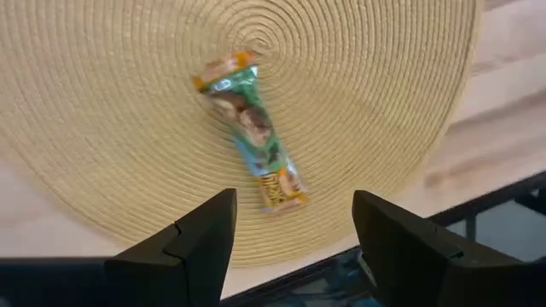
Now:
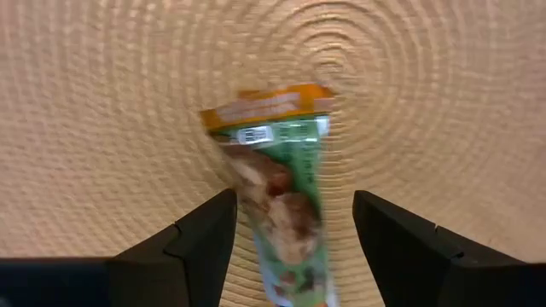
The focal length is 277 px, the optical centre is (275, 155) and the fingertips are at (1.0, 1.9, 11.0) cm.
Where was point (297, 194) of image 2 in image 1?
[252, 108]
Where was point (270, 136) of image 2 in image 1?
[229, 83]
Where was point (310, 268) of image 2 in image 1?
[272, 146]
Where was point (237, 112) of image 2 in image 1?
[209, 75]
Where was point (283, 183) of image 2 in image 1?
[243, 104]
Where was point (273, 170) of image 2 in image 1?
[236, 99]
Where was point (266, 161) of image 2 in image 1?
[231, 95]
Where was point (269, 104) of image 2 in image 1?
[223, 67]
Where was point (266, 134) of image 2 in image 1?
[227, 82]
